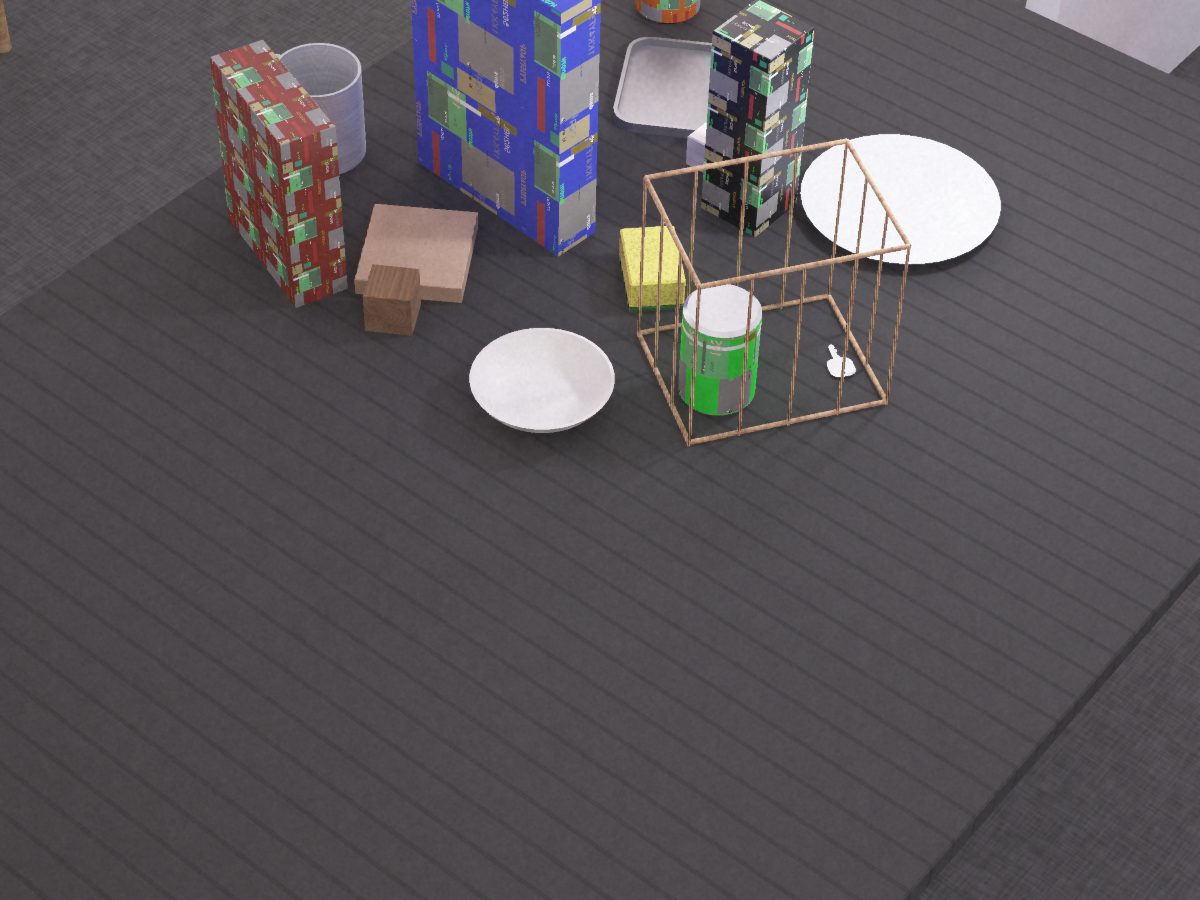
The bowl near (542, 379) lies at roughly 2.3 m from the camera.
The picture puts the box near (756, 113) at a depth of 2.4 m.
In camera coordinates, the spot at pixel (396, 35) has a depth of 4.0 m.
